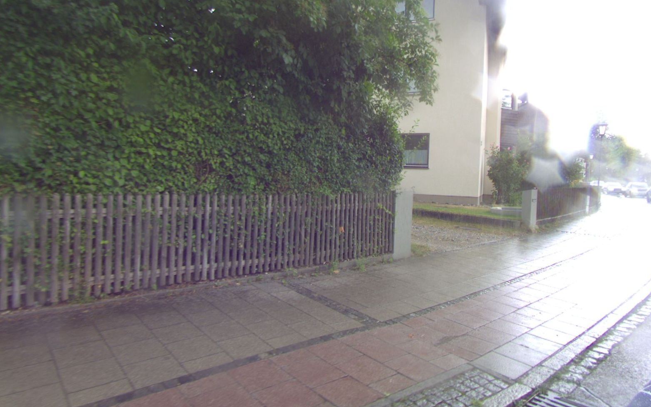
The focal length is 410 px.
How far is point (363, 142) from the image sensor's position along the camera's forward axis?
6946 mm

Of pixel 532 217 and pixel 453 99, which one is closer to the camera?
pixel 532 217

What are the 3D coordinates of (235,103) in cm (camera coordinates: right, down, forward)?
(-112, -120, 509)

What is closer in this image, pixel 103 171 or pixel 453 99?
pixel 103 171

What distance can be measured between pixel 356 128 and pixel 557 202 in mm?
9679

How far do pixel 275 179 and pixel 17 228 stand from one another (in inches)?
114

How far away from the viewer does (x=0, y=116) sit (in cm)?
367

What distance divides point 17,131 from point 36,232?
0.87 meters

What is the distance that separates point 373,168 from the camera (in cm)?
680

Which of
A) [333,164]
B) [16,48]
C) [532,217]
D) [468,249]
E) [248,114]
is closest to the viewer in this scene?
[16,48]

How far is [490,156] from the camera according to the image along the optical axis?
59.8 feet

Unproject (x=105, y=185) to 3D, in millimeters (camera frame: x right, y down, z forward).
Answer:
(-2224, -176, 4160)

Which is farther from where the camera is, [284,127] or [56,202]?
[284,127]

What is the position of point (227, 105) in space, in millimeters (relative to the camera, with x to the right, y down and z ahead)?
(-1169, -1127, 4898)

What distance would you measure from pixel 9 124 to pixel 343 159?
13.7ft

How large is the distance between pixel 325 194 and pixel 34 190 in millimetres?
3478

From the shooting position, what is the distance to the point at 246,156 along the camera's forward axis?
5.07 metres

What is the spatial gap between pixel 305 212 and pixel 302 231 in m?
0.25

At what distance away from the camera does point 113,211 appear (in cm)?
412

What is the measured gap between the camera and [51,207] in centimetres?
382

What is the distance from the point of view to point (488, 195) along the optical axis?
19.7 metres

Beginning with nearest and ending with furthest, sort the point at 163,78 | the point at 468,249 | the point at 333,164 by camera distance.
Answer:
the point at 163,78 < the point at 333,164 < the point at 468,249

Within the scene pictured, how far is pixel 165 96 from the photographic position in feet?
14.7
